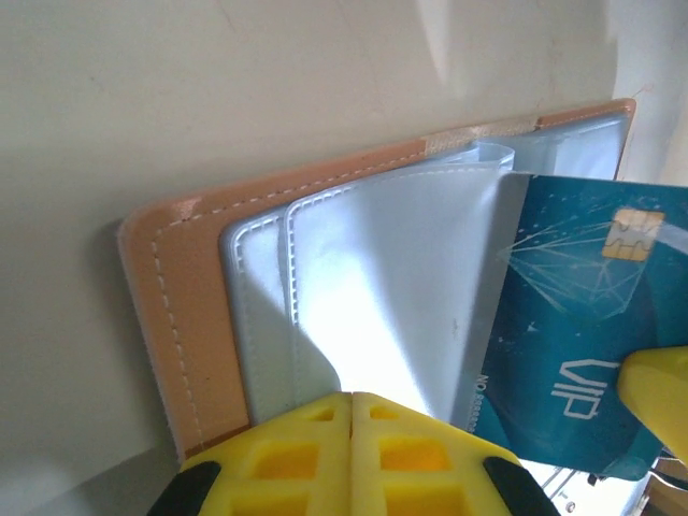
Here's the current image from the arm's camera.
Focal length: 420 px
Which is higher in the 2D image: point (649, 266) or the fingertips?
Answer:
Point (649, 266)
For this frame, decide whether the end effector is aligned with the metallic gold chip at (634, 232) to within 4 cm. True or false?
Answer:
False
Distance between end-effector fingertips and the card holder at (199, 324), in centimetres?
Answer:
4.4 cm
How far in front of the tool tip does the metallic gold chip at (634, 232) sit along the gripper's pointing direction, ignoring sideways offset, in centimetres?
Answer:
2.4 cm
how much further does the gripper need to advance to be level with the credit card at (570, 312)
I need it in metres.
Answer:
0.025 m
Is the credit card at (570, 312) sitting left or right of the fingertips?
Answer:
Right
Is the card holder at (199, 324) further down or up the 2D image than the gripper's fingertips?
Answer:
Up
